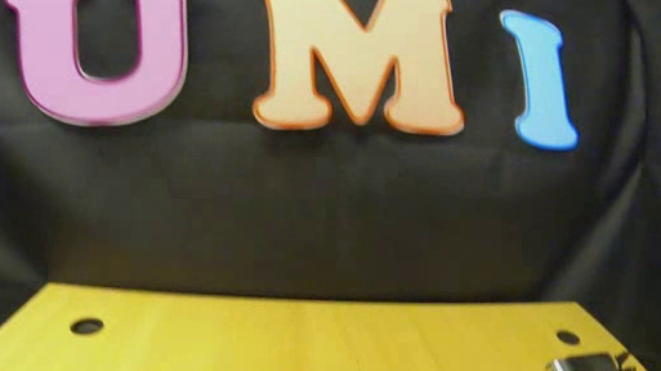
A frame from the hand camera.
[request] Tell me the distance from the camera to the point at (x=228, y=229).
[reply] Around 0.653 meters.
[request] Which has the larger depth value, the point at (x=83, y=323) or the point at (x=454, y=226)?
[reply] The point at (x=454, y=226).
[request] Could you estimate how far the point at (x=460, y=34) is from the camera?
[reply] Around 0.690 meters.
